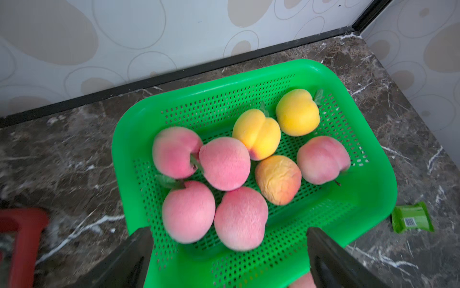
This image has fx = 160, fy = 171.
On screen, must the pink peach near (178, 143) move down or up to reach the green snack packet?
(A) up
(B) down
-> (B)
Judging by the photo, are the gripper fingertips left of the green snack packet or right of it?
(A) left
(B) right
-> (A)
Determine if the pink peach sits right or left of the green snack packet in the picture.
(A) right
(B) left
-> (B)
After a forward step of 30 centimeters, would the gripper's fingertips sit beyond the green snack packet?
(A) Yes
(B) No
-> (A)
